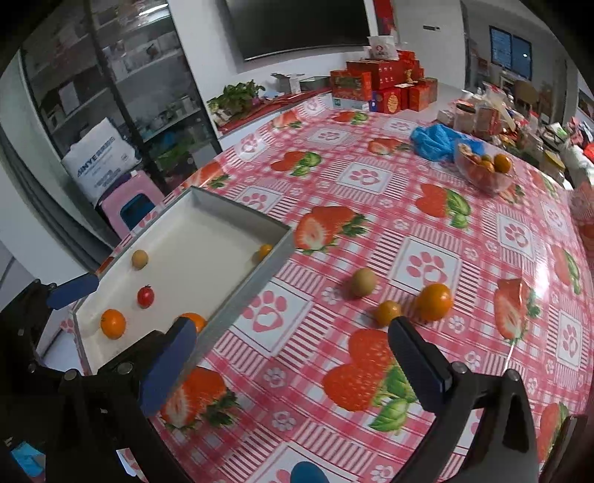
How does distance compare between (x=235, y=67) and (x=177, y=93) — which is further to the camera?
(x=235, y=67)

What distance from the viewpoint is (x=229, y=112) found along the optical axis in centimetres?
145.2

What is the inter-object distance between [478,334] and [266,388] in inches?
8.23

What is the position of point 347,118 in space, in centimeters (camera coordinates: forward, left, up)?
(48.7, -14.2, 33.9)

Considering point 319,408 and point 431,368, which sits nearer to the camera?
point 431,368

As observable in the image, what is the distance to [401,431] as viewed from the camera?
0.126 m

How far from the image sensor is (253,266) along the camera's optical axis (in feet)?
0.841

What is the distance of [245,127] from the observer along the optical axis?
144.5 centimetres

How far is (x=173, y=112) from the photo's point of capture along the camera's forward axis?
3.662ft

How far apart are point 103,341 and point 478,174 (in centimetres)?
61.9

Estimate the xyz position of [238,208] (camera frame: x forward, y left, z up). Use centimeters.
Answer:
(28.6, 6.8, 5.8)

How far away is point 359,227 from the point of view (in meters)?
0.265

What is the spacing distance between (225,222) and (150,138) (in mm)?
1264

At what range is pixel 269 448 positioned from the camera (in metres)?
0.138

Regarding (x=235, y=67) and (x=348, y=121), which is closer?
(x=348, y=121)

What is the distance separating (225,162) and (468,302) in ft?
1.434

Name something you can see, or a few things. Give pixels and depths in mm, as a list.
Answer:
- bigger orange (433,302): 164 mm
- small orange (387,313): 179 mm
- greenish-brown fruit (364,282): 199 mm
- bench (426,207): 264 mm

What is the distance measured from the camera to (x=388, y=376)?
160 mm
